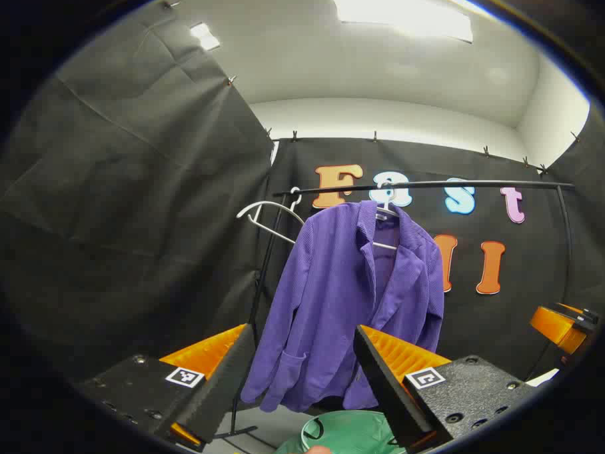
1. I want to know how far point (270,291) is from point (259,171). [m]
About 0.790 m.
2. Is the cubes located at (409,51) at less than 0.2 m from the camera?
I can't spot any cubes.
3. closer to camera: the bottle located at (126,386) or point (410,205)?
I don't see any bottle in this image.
